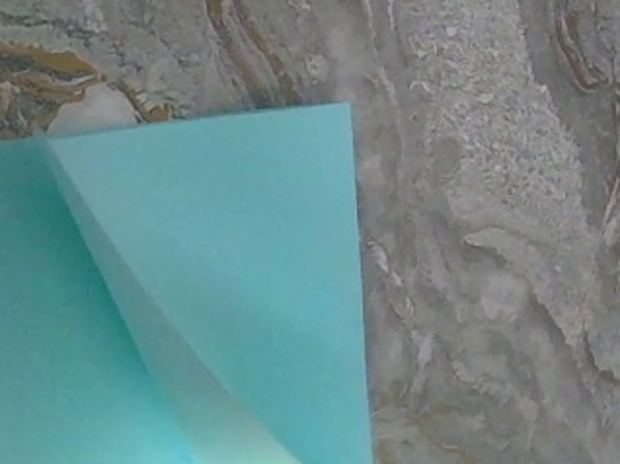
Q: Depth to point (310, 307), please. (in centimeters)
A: 17.3 cm
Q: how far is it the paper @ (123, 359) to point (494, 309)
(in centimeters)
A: 12.0 cm
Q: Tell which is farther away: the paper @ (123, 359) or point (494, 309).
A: point (494, 309)
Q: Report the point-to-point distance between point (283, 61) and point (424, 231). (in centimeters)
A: 6.1 cm
